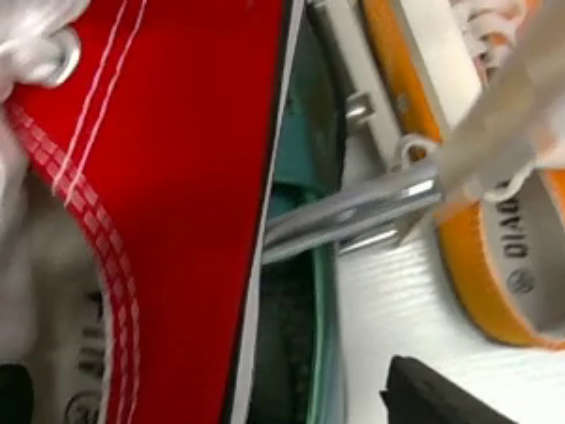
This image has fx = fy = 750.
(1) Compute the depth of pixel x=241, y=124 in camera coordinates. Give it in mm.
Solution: Looks like 135 mm.
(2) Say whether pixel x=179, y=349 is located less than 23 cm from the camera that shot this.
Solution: Yep
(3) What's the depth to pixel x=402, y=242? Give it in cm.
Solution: 36.3 cm or so.
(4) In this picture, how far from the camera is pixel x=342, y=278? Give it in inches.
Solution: Depth: 14.5 in.
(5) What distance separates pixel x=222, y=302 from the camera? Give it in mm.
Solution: It's about 132 mm away.
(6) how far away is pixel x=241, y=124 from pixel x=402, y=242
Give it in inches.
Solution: It's about 9.4 in.
